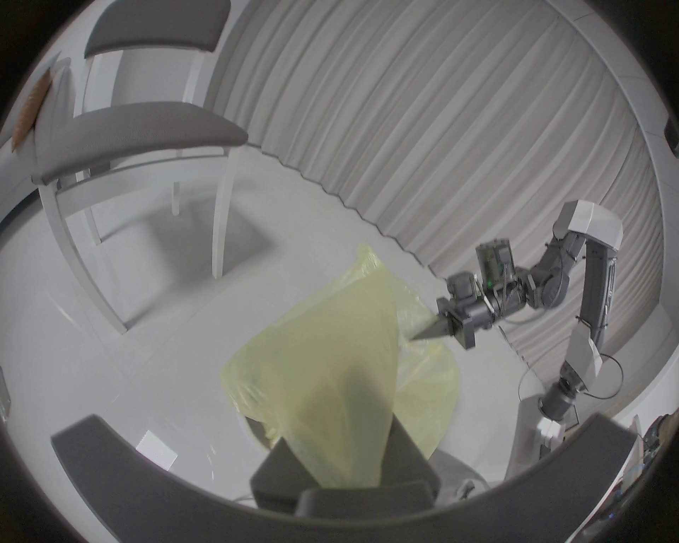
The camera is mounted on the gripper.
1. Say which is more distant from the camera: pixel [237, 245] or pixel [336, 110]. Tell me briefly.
Probably pixel [336, 110].
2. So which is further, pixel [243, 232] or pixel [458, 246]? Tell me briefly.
That's pixel [458, 246].
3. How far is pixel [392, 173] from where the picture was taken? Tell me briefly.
Roughly 1146 mm from the viewpoint.
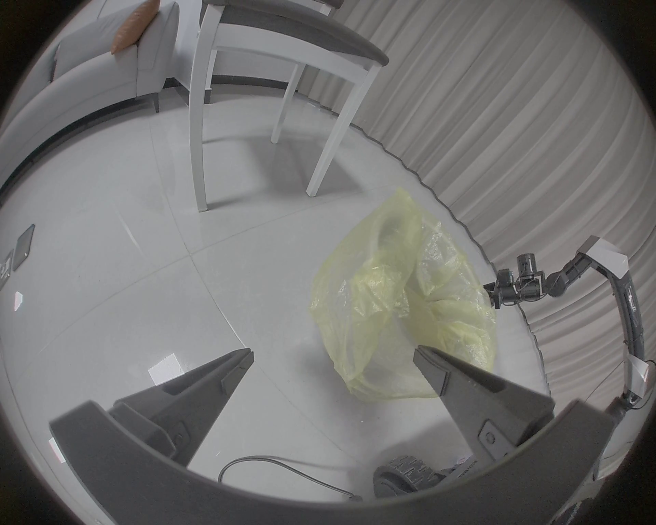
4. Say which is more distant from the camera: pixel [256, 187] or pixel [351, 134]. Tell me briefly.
Probably pixel [351, 134].
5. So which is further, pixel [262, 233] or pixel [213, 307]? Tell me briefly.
That's pixel [262, 233].
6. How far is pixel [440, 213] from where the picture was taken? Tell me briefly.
Roughly 1067 mm from the viewpoint.
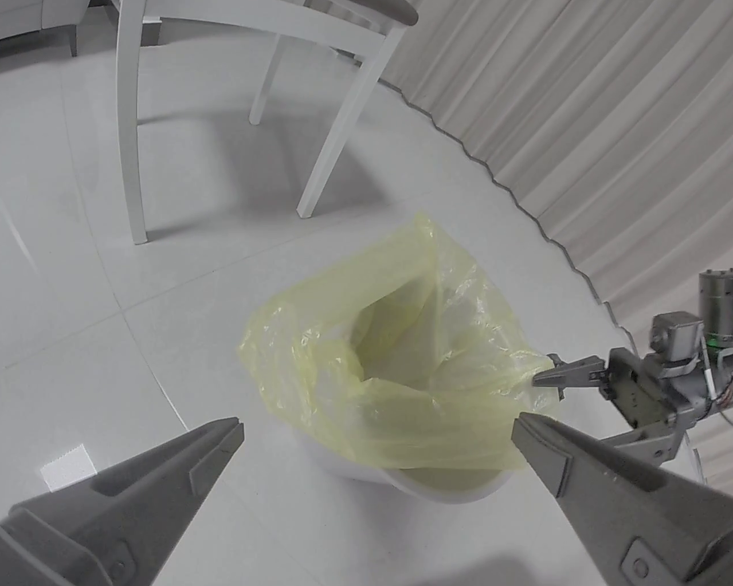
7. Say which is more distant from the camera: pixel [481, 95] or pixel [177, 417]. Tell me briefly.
Probably pixel [481, 95].
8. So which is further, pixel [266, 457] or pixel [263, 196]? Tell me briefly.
That's pixel [263, 196].
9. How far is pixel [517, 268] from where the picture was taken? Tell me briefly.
Roughly 975 mm from the viewpoint.
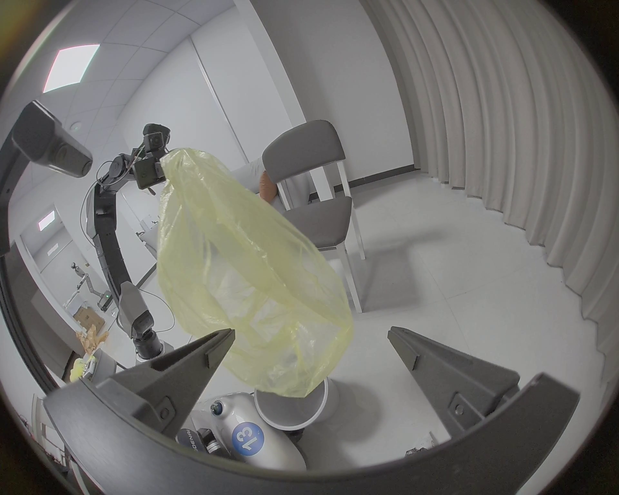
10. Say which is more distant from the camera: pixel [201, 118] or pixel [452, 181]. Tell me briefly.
Probably pixel [201, 118].
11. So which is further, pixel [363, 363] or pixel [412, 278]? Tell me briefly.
That's pixel [412, 278].
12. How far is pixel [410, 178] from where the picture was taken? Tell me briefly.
Roughly 1681 mm from the viewpoint.
